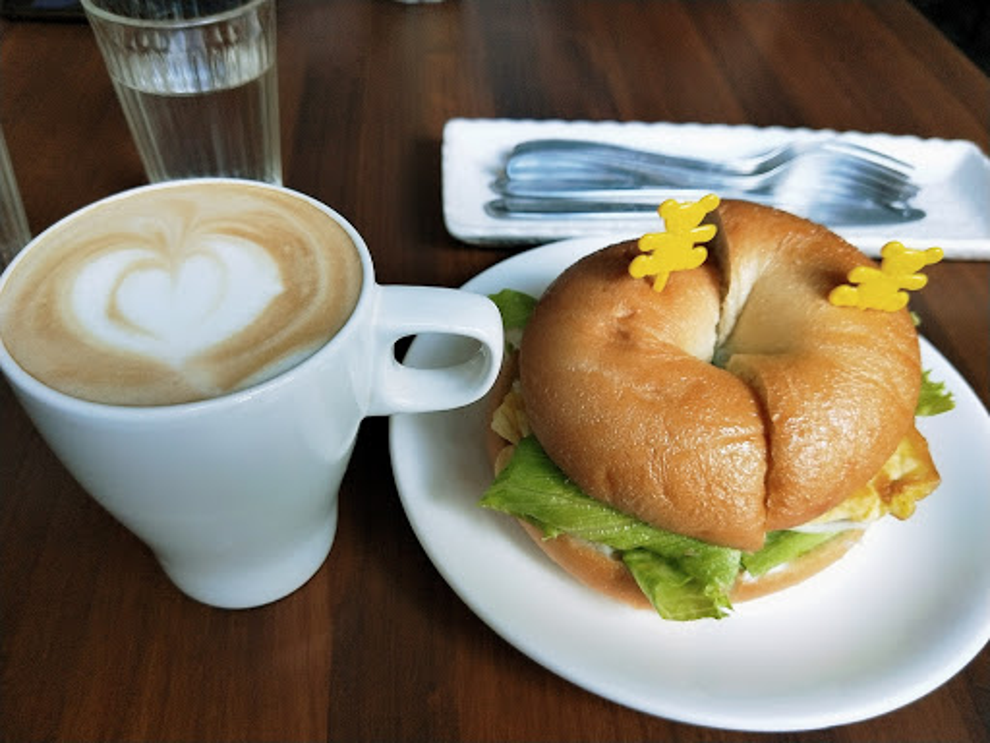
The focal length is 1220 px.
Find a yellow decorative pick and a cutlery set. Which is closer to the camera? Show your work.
Yellow decorative pick: at (886, 279), depth ≈ 32.2 cm
Cutlery set: at (683, 177), depth ≈ 46.3 cm
Depths: 32.2 < 46.3
Closer to the camera: yellow decorative pick
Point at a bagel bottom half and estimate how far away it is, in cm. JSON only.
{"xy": [613, 567], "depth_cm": 32.2}
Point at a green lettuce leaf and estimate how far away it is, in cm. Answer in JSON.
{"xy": [615, 533], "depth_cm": 32.0}
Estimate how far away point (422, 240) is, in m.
0.439
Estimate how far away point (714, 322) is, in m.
0.347
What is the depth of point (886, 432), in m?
0.319
